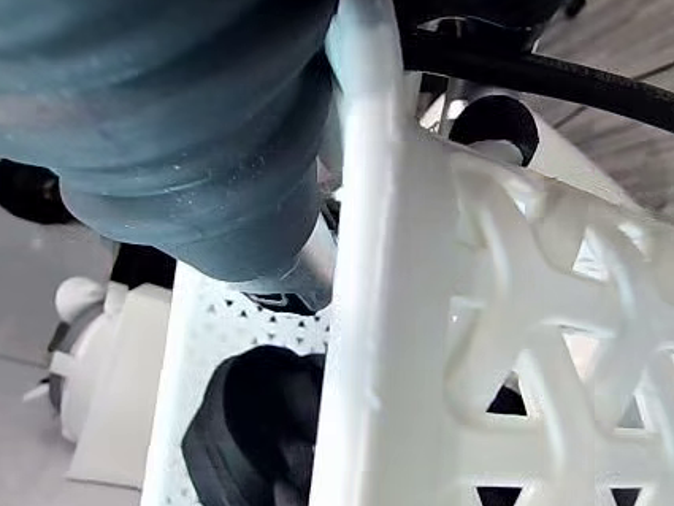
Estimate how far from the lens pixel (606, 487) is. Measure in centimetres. Pixel (606, 487) sits about 7.4 cm away.
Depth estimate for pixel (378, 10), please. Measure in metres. About 0.062 m.
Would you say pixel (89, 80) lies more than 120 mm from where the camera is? no
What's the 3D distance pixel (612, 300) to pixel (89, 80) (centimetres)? The distance is about 8.1 cm.
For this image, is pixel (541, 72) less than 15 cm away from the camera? yes
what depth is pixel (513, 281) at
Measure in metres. Depth: 0.070 m.
